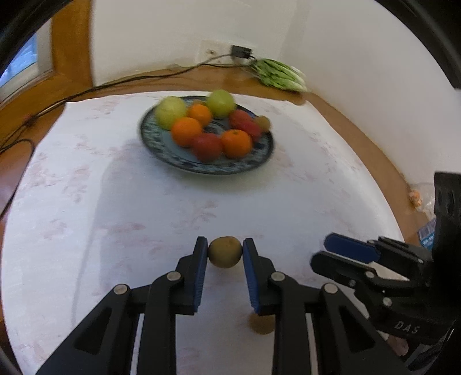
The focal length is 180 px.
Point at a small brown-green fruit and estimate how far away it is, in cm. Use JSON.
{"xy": [224, 250], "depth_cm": 11.1}
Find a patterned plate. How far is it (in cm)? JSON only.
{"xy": [157, 140], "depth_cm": 19.3}
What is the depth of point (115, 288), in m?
0.062
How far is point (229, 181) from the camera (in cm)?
18.7
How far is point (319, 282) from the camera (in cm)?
13.9
